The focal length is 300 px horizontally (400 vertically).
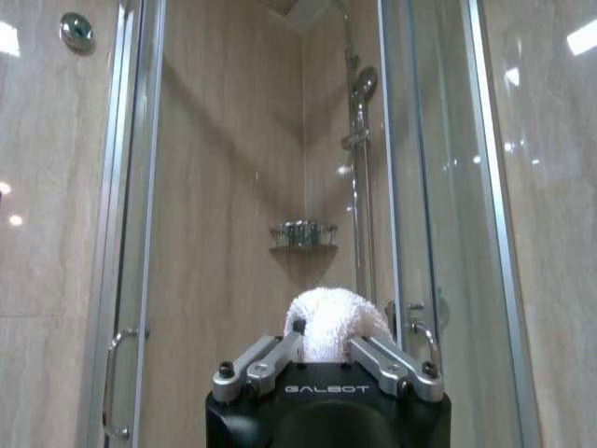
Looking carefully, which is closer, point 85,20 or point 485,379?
point 485,379

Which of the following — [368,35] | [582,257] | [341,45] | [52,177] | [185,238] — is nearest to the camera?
[582,257]

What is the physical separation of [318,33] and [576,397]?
1.531m

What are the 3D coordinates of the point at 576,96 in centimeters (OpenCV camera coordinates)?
(69.0, -25.0, 76.1)

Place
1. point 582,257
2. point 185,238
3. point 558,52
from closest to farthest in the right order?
point 582,257
point 558,52
point 185,238

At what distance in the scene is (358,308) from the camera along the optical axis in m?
0.198

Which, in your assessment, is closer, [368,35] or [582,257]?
[582,257]

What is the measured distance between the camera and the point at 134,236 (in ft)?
2.269

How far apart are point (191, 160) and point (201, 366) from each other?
24.32 inches

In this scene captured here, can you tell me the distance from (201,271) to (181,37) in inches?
29.55

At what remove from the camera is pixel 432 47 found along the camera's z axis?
2.647ft

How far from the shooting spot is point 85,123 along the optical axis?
103.3 centimetres

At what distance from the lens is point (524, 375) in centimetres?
76.8

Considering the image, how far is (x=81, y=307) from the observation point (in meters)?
0.955

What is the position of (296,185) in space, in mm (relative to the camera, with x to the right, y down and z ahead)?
(-28, -173, 1576)

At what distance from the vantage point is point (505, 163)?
874 mm

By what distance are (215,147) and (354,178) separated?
61.4cm

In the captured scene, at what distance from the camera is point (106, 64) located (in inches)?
42.39

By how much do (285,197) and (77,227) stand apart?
2.803ft

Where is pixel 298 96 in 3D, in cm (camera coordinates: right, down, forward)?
(-2.0, -55.0, 167.4)

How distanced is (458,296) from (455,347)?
11.7 centimetres

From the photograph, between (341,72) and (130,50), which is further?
(341,72)

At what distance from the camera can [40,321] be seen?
2.932 ft
